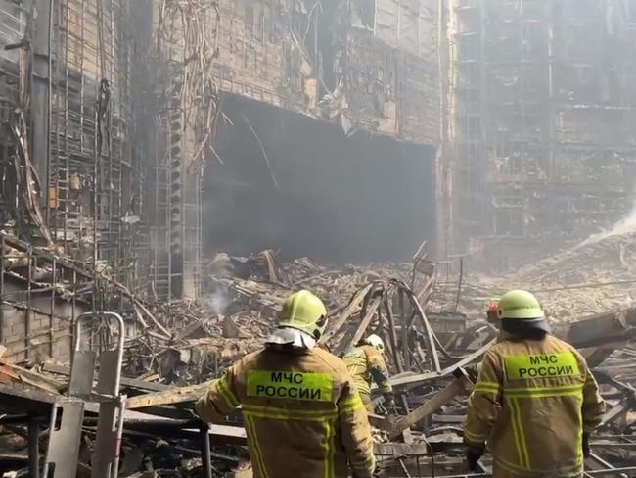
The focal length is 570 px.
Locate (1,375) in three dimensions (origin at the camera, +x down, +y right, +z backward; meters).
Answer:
(1.08, -2.51, -4.55)

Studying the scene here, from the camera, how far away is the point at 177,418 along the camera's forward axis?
3.57 meters

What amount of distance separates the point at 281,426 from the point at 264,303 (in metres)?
12.2

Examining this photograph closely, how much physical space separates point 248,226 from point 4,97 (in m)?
14.6

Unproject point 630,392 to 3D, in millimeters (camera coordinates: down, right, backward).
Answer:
(1613, 3292, -6039)

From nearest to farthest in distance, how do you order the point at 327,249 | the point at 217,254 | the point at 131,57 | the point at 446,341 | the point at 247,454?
the point at 247,454
the point at 446,341
the point at 131,57
the point at 217,254
the point at 327,249

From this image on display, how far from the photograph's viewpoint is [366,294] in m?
7.54

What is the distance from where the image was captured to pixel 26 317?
8867mm

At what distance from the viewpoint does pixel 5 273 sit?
8.55 m

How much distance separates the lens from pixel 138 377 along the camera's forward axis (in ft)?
27.4

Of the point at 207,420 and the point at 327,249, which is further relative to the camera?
the point at 327,249

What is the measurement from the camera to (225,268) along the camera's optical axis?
58.7 ft

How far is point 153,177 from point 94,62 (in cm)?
332

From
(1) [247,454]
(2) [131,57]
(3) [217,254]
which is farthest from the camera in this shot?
(3) [217,254]

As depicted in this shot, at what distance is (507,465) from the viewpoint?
3.10 metres

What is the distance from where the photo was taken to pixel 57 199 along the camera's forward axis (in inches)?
434

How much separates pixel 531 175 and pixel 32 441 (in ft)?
107

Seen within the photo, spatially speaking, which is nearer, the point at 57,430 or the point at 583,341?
the point at 57,430

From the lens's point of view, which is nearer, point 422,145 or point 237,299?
point 237,299

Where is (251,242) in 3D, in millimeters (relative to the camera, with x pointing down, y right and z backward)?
(145, -2806, -24359)

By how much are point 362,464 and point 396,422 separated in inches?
72.6

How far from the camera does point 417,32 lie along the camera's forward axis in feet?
90.9

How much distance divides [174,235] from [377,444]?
12.2 meters
